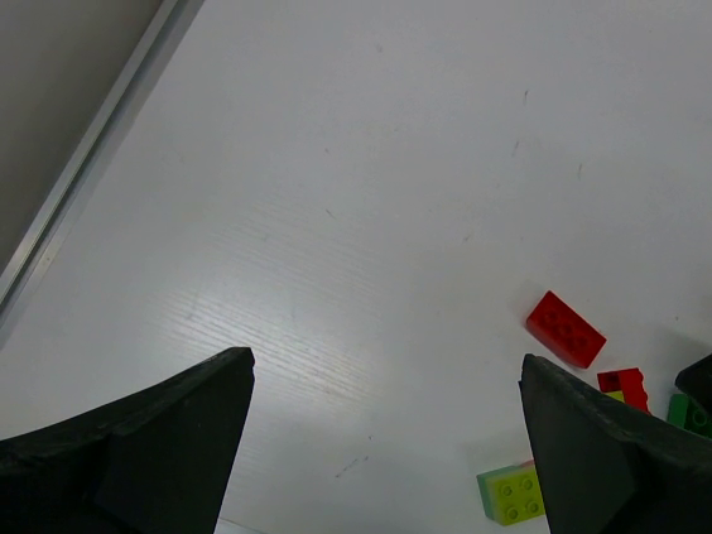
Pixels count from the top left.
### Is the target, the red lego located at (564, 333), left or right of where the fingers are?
right

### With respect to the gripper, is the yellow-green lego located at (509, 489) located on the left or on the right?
right

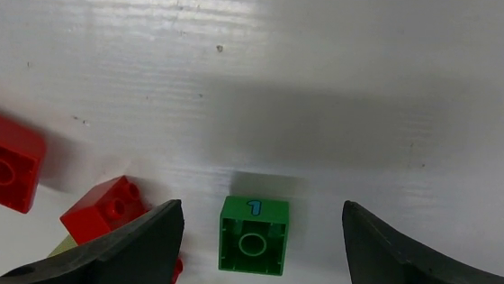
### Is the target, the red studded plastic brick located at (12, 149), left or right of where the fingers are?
left

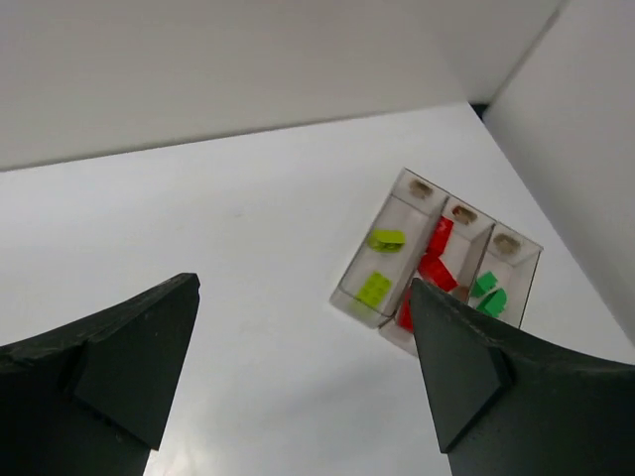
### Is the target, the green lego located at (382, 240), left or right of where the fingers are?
right

